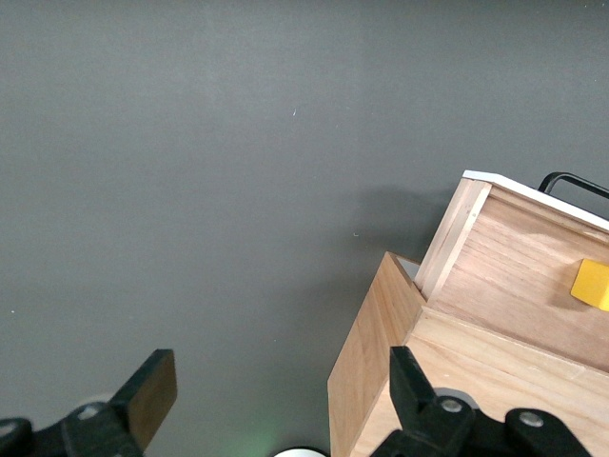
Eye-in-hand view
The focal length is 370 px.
**right shift needed to reach the small yellow block?**
Yes.

**Which way is the black bar handle from the gripper, left or right?**
Right.

**distance camera the black bar handle
A rough figure will do.**
About 40 cm.

